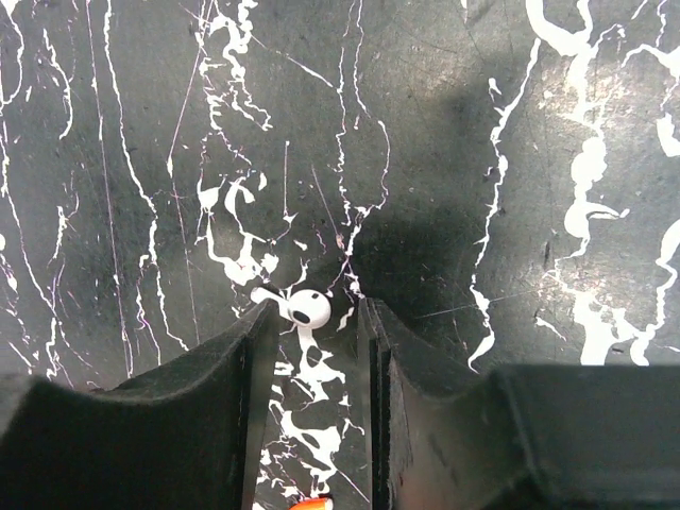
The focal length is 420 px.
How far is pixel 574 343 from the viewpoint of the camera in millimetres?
135

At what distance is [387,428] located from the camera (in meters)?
0.079

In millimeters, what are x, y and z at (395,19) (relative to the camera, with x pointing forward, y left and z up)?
(121, -16, 70)

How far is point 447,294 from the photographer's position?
0.468 ft

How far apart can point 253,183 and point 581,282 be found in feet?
0.374

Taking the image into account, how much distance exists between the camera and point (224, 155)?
15.1cm

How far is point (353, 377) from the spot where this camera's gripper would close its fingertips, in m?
0.036

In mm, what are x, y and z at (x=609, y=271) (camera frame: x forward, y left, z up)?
(125, -81, -4)

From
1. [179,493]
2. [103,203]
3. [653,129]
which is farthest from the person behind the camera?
[103,203]

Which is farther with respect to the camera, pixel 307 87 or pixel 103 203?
pixel 103 203

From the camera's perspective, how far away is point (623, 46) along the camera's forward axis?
0.352 ft

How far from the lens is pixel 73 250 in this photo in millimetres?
189

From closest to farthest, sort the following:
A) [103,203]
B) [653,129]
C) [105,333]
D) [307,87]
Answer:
[653,129] < [307,87] < [103,203] < [105,333]

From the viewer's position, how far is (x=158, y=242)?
0.173m

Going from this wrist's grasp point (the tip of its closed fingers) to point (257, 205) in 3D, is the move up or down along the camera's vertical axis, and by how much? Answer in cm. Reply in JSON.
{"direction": "up", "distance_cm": 3.6}

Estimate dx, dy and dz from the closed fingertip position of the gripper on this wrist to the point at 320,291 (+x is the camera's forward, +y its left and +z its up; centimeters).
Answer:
(0.8, 0.0, 0.4)

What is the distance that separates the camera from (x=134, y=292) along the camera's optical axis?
18.6 cm

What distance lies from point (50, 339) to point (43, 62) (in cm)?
13.4

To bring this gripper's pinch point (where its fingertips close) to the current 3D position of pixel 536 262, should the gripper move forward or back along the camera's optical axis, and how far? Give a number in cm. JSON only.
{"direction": "back", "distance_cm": 1.9}

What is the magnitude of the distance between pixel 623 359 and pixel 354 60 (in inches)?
5.00

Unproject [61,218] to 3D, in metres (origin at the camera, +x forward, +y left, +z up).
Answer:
(0.186, 0.125, 0.018)

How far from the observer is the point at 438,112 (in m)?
0.126

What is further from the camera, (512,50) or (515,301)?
(515,301)

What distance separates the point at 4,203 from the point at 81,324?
6.6cm

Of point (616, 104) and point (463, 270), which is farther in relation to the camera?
point (463, 270)

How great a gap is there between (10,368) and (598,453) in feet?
0.961

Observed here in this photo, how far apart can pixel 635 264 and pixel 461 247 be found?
5.0cm
